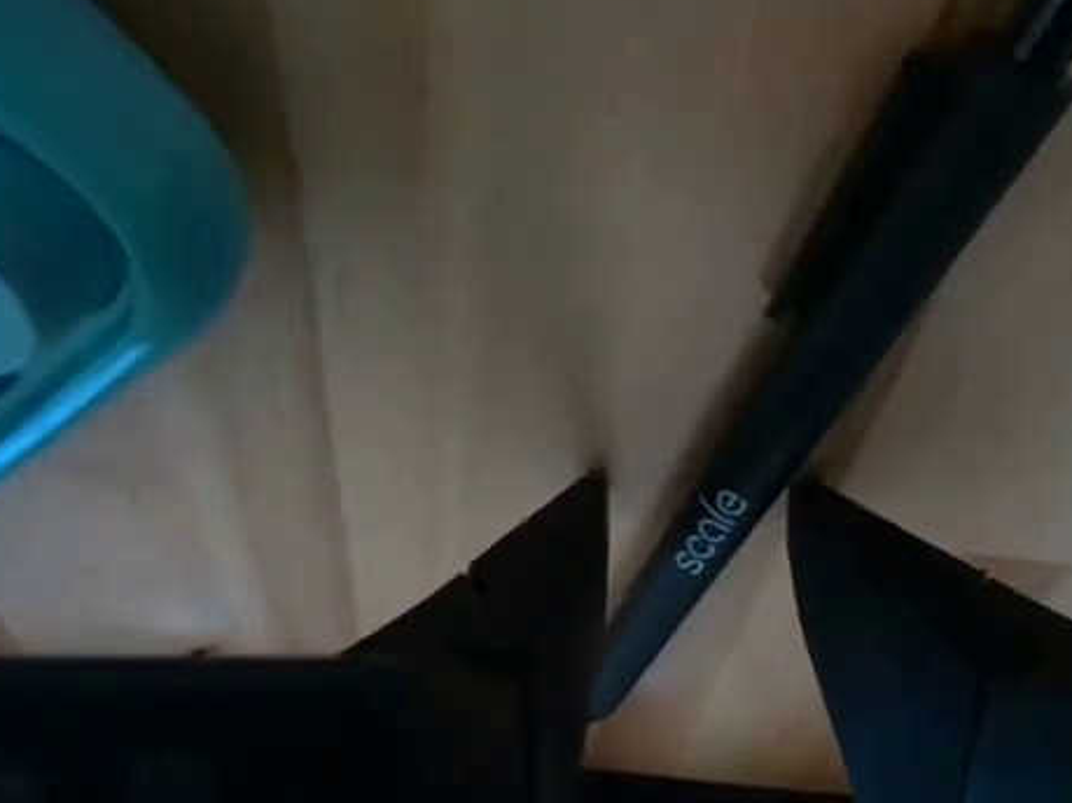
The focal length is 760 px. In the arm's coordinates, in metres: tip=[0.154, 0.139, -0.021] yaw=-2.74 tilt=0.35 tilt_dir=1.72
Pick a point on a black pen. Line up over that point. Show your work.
Black pen: pixel (874, 269)
Going straight down, the gripper lands at: (714, 521)
Offset right in the picture ~ 0.014 m
Offset up in the picture ~ 0.046 m
Picture right, in the arm's axes = (cos(yaw), sin(yaw)) = (cos(-2.74), sin(-2.74)) = (-0.920, -0.391)
Picture up, in the arm's axes = (-sin(yaw), cos(yaw)) = (0.391, -0.920)
Move = offset right * picture right + offset up * picture up = 0.014 * (-0.920, -0.391) + 0.046 * (0.391, -0.920) = (0.005, -0.048) m
Target = tip + move = (0.154, 0.139) + (0.005, -0.048) = (0.159, 0.091) m
Distance to move = sqrt(0.005**2 + (-0.048)**2) = 0.048 m
Already lined up (within 0.02 m)? 0.048 >= 0.02, so no
